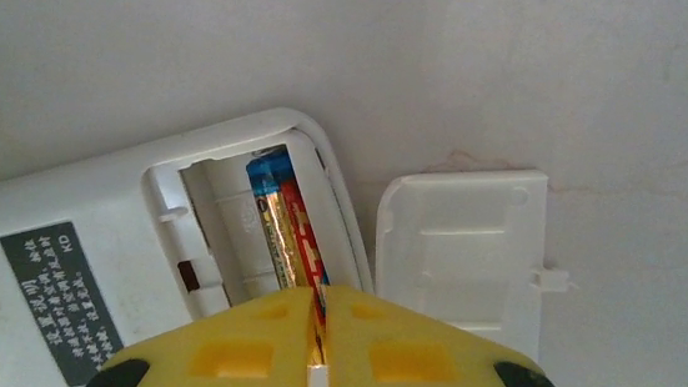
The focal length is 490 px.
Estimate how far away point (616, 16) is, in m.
0.091
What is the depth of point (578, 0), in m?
0.091
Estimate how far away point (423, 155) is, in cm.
10.1
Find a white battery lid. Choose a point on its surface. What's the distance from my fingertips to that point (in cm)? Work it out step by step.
Where the fingertips would meet: at (320, 307), depth ≈ 9.4 cm
White battery lid: at (458, 235), depth ≈ 10.4 cm
Ahead = object depth − fingertip depth = 10.4 − 9.4 = 1.0 cm
Right of the fingertips ≈ 3.0 cm
Down from the fingertips ≈ -1.2 cm
Distance = √(ahead² + right² + down²) = √(1.0² + 3.0² + (-1.2)²) = 3.4 cm
